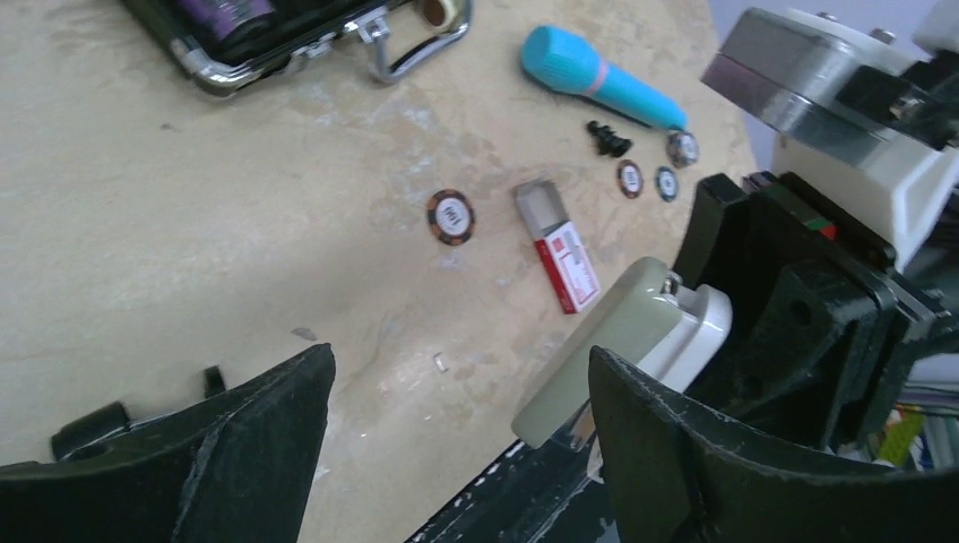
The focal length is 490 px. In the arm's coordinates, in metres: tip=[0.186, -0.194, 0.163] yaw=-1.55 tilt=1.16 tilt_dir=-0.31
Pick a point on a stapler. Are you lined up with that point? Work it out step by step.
Stapler: pixel (628, 339)
Spot straight below the gripper: (303, 363)
Error right in the image ≈ 0.060 m
Error up in the image ≈ 0.007 m
Image right, in the arm's axes = (cos(yaw), sin(yaw)) = (cos(-1.55), sin(-1.55)) = (0.021, -1.000)
Image up, in the arm's axes = (-sin(yaw), cos(yaw)) = (1.000, 0.021)
Move = error right * image right + error up * image up = 0.060 * (0.021, -1.000) + 0.007 * (1.000, 0.021) = (0.008, -0.060) m
Target = tip + move = (0.186, -0.194) + (0.008, -0.060) = (0.194, -0.254) m
Distance to move = sqrt(0.008^2 + (-0.060)^2) = 0.061 m
Lined up (within 0.02 m)? 0.061 >= 0.02, so no
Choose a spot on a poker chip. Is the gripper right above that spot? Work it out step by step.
Poker chip: pixel (450, 216)
Spot straight below the gripper: (303, 363)
Error right in the image ≈ 0.092 m
Error up in the image ≈ 0.103 m
Image right, in the arm's axes = (cos(yaw), sin(yaw)) = (cos(-1.55), sin(-1.55)) = (0.021, -1.000)
Image up, in the arm's axes = (-sin(yaw), cos(yaw)) = (1.000, 0.021)
Move = error right * image right + error up * image up = 0.092 * (0.021, -1.000) + 0.103 * (1.000, 0.021) = (0.105, -0.090) m
Target = tip + move = (0.186, -0.194) + (0.105, -0.090) = (0.291, -0.284) m
Distance to move = sqrt(0.105^2 + (-0.090)^2) = 0.138 m
Lined up (within 0.02 m)? 0.138 >= 0.02, so no
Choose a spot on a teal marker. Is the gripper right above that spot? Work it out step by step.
Teal marker: pixel (599, 76)
Spot straight below the gripper: (303, 363)
Error right in the image ≈ 0.215 m
Error up in the image ≈ 0.246 m
Image right, in the arm's axes = (cos(yaw), sin(yaw)) = (cos(-1.55), sin(-1.55)) = (0.021, -1.000)
Image up, in the arm's axes = (-sin(yaw), cos(yaw)) = (1.000, 0.021)
Move = error right * image right + error up * image up = 0.215 * (0.021, -1.000) + 0.246 * (1.000, 0.021) = (0.251, -0.210) m
Target = tip + move = (0.186, -0.194) + (0.251, -0.210) = (0.437, -0.404) m
Distance to move = sqrt(0.251^2 + (-0.210)^2) = 0.327 m
Lined up (within 0.02 m)? 0.327 >= 0.02, so no
